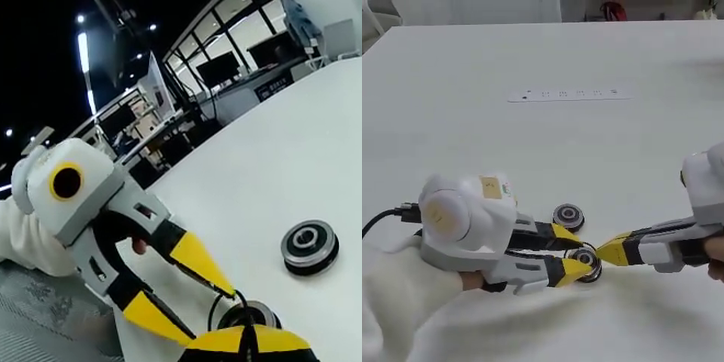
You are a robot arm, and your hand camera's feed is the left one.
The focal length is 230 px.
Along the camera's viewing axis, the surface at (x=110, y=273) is 14 centimeters out.
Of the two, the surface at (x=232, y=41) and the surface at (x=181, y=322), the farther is the surface at (x=232, y=41).
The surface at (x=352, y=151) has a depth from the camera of 21 centimeters.
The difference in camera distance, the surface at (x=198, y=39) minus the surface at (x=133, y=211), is 427 centimeters.
